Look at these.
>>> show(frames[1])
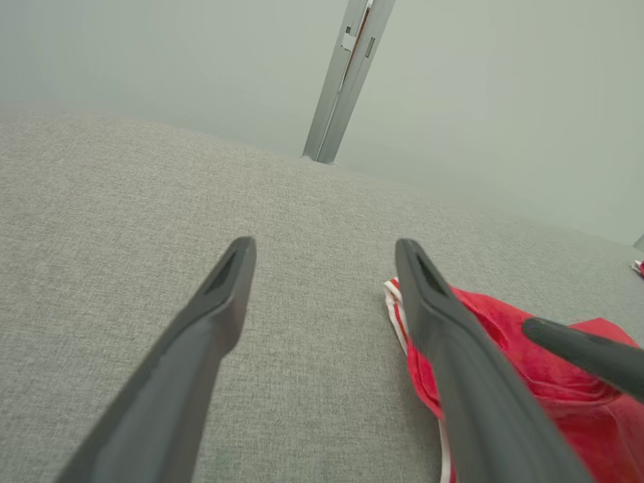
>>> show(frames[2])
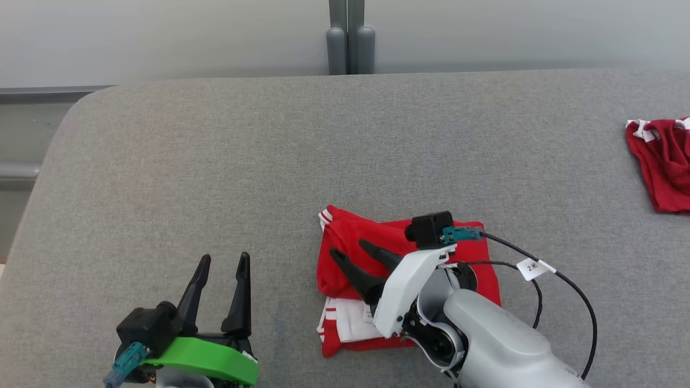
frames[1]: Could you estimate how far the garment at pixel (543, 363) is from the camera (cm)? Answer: About 22.7 cm.
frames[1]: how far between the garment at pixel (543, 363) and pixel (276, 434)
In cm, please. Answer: 17.4 cm
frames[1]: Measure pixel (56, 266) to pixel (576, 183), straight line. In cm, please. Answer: Roughly 104.8 cm.
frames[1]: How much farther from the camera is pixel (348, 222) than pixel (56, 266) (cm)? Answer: 13.2 cm farther.
